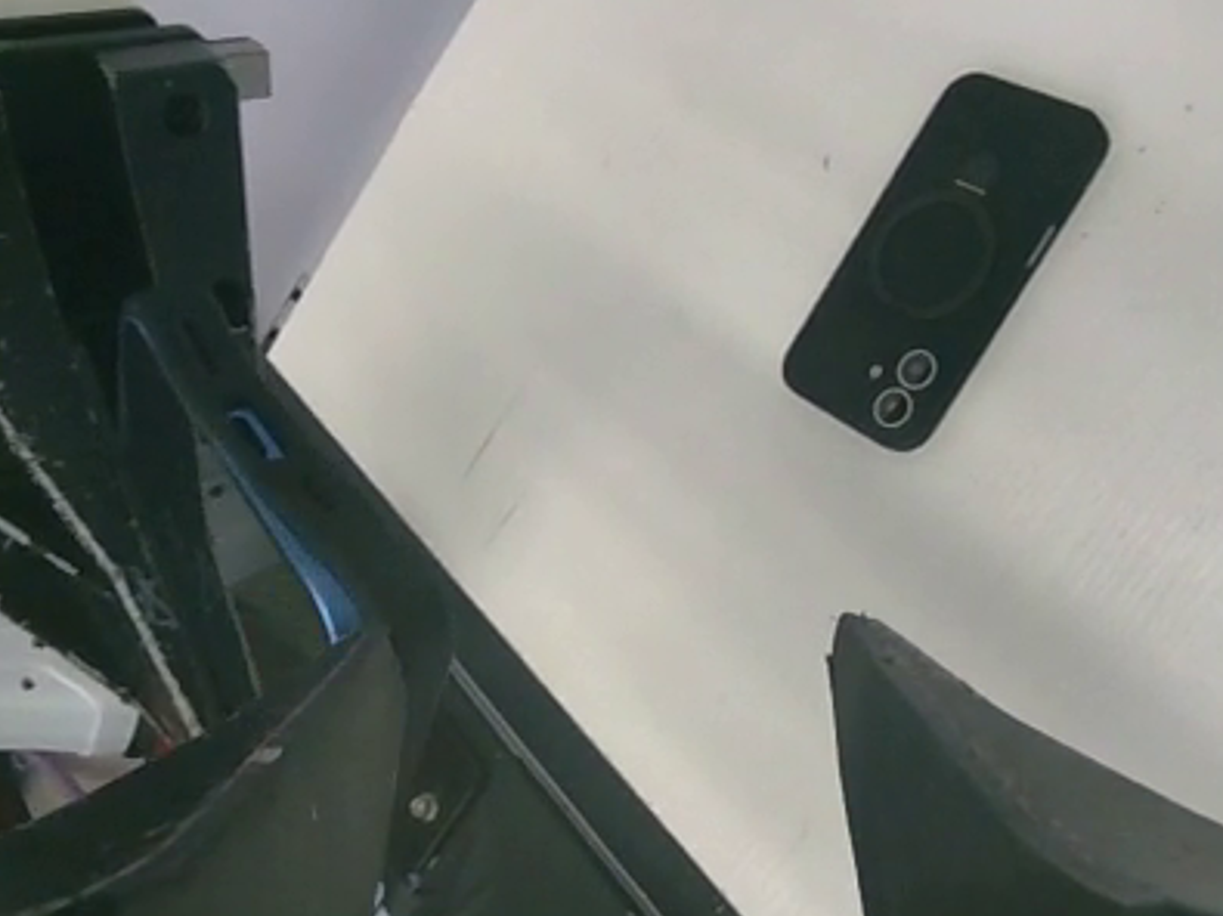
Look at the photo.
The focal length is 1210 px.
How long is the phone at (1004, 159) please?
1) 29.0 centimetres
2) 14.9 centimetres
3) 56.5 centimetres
2
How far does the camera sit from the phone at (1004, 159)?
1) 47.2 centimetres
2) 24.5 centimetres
1
